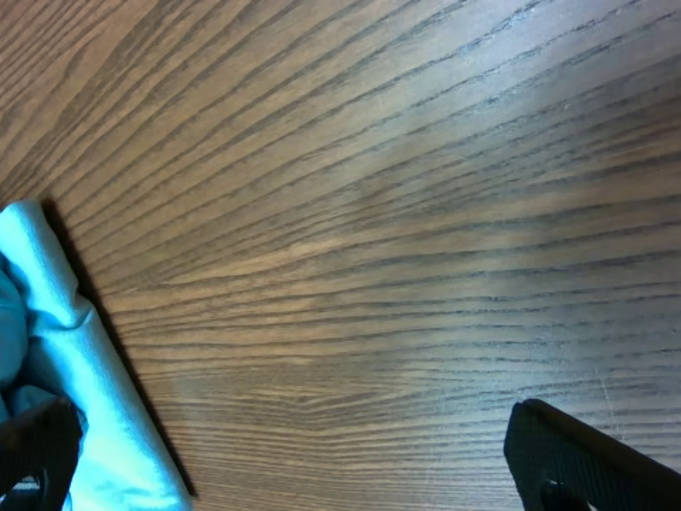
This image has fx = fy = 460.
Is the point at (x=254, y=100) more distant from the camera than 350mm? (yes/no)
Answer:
No
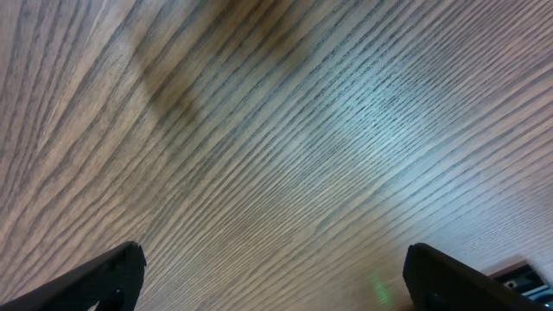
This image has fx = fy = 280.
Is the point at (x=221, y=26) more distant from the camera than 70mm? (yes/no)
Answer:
Yes
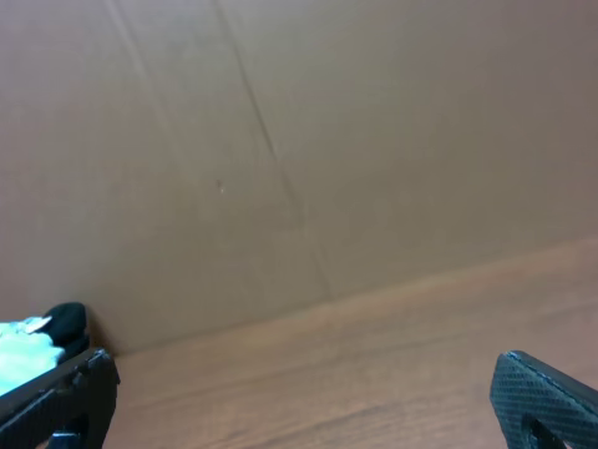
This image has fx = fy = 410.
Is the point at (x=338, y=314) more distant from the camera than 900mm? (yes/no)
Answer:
No
